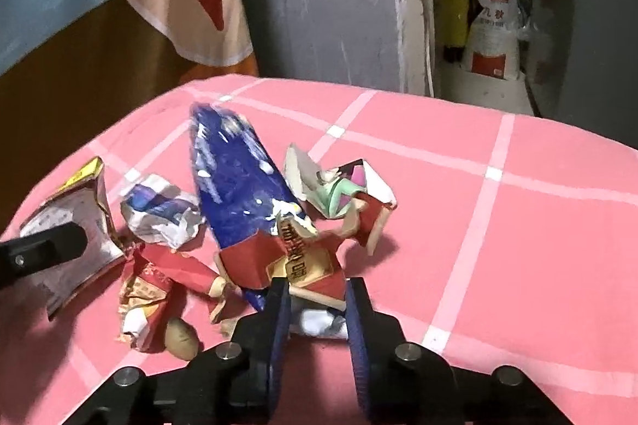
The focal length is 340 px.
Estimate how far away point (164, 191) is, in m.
0.175
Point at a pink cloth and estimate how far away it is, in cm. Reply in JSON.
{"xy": [529, 246], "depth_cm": 13.4}
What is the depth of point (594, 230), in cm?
12.3
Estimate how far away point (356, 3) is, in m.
0.485
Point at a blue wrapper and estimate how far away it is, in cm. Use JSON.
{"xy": [244, 192], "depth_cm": 16.3}
